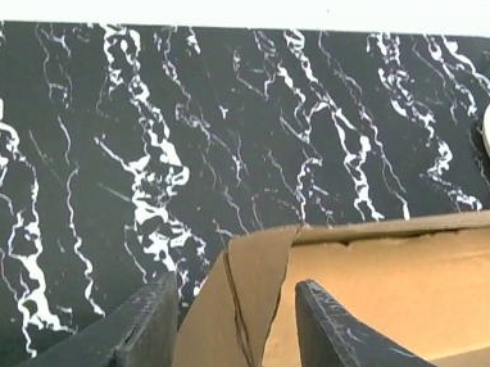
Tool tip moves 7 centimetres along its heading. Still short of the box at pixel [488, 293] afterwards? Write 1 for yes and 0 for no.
0

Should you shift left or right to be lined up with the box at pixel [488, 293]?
right

